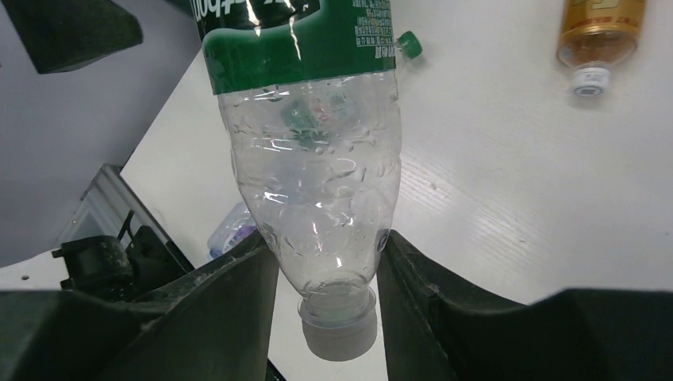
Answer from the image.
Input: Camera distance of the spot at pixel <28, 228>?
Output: Maybe 0.640 m.
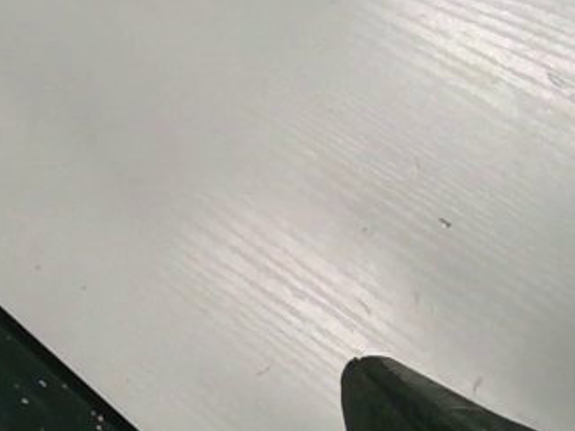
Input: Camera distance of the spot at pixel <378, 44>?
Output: Maybe 0.292 m.
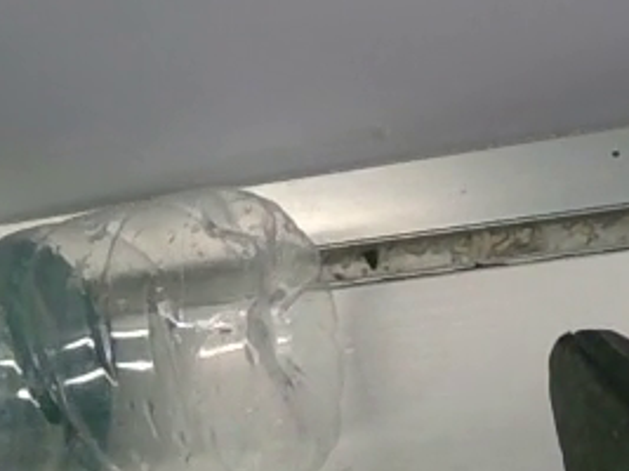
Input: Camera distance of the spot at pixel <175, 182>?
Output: Maybe 0.263 m.
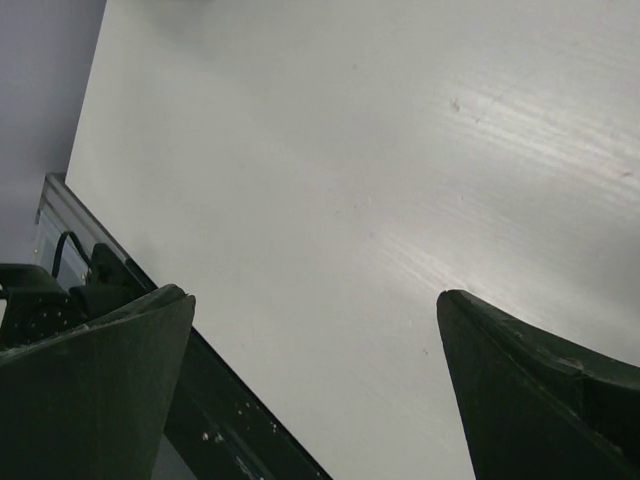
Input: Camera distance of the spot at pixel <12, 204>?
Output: Maybe 0.653 m.
